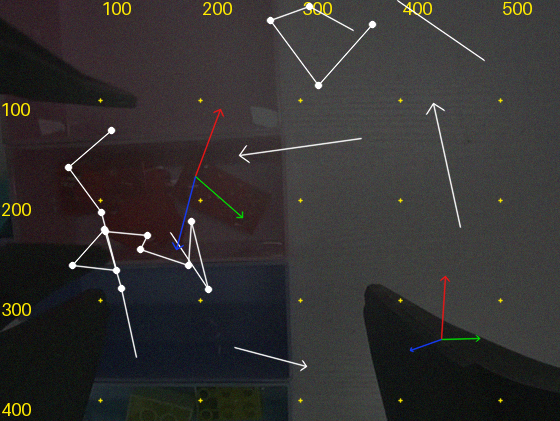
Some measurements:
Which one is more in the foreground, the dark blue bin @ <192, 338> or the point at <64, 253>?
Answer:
the point at <64, 253>
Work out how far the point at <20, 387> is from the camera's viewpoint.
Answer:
around 8.8 cm
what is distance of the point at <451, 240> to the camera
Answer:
around 33.3 cm
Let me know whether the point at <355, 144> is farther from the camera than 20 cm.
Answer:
yes
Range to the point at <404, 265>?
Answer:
around 33.5 cm
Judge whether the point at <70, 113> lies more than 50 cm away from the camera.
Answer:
no
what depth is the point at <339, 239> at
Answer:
around 33.4 cm
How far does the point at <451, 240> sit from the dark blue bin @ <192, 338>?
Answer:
around 20.4 cm
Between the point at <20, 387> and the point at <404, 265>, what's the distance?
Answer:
around 28.6 cm
